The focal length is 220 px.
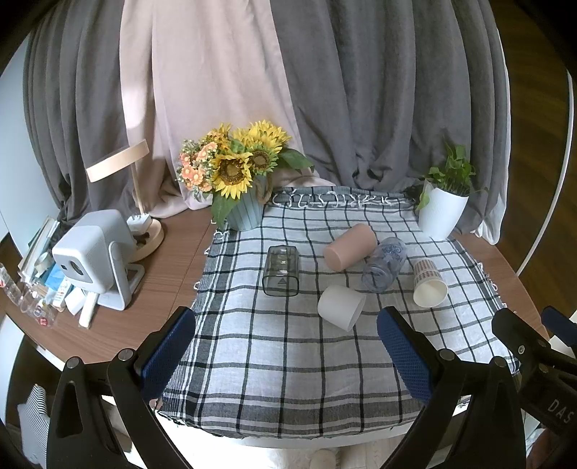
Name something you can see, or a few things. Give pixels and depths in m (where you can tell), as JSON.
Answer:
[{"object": "clear patterned glass", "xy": [384, 269]}, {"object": "white projector", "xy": [91, 260]}, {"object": "sunflower pot", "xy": [245, 211], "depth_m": 0.545}, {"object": "pink cup", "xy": [349, 251], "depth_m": 0.441}, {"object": "white plant pot", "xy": [441, 213], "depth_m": 0.477}, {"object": "checked cloth", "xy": [273, 361], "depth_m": 0.315}]

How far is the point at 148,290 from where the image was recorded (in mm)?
433

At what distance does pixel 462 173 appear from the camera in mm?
393

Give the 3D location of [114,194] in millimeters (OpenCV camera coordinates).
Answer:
(-660, -196, 655)

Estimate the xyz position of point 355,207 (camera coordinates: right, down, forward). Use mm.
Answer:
(216, -116, 660)

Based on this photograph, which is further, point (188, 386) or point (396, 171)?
point (396, 171)

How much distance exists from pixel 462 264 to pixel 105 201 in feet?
3.910

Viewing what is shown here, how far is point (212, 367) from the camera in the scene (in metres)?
0.303

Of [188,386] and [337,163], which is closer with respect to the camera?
[188,386]

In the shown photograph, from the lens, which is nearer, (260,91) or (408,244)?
(260,91)

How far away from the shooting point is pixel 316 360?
31.4 cm

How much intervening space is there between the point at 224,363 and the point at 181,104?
0.598 metres

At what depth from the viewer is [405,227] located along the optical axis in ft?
1.904

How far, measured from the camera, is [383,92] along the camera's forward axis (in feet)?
1.532

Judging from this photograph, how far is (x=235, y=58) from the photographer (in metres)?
0.408

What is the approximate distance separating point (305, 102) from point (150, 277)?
610 millimetres

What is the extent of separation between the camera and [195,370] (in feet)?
0.975

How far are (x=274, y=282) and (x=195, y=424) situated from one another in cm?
30.7
